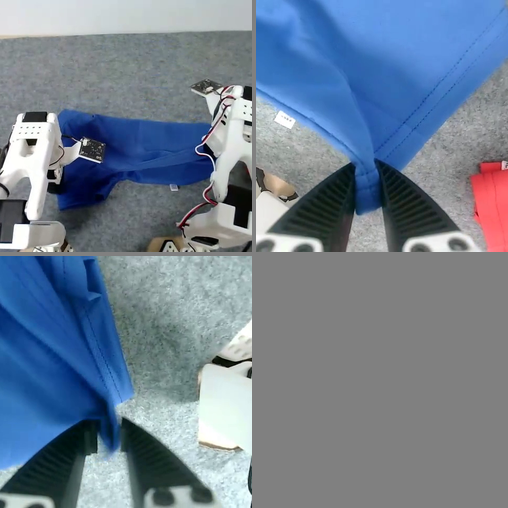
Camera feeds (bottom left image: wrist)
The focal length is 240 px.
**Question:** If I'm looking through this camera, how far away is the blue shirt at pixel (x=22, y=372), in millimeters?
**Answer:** 125 mm.

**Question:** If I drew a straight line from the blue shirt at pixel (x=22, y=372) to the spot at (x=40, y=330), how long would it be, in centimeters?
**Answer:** 2.6 cm.

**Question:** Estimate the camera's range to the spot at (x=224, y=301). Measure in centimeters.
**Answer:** 16.4 cm.

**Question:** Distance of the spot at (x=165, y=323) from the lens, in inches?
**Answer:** 6.2 in.

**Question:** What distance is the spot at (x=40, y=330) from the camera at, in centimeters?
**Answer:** 11.7 cm.

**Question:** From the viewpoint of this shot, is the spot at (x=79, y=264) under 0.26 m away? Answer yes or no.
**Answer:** Yes.

